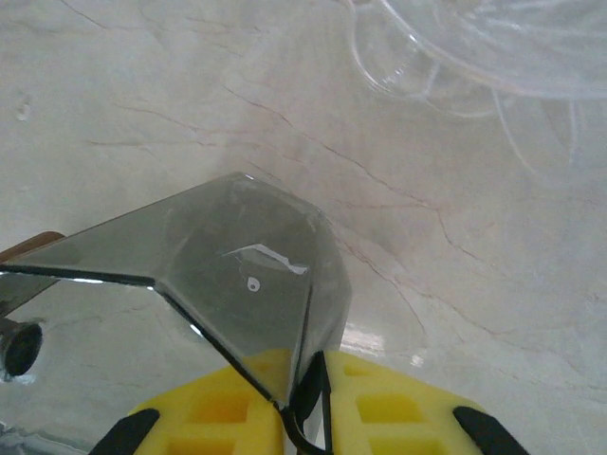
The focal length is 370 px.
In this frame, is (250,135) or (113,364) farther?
(113,364)

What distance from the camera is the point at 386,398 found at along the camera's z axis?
0.070 meters

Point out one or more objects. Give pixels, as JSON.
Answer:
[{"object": "grey dripper", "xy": [238, 257]}]

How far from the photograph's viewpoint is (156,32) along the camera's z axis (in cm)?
15.8

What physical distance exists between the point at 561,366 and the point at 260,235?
0.483ft

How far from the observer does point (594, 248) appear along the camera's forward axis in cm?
15.6

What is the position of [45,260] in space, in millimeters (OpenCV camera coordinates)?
(-48, 6, 70)

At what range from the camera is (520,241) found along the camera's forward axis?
0.159 metres

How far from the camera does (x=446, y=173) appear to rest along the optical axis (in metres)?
0.157

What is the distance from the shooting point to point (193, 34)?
0.514ft

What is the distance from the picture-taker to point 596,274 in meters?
0.158

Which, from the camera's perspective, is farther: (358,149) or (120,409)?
(120,409)

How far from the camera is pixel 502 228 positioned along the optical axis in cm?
15.8

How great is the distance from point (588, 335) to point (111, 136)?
230 millimetres

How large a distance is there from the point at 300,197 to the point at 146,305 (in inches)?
3.58

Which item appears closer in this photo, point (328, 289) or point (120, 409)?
point (328, 289)

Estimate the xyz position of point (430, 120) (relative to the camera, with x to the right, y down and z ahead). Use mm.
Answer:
(54, -45, 154)

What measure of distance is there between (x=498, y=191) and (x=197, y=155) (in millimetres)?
130
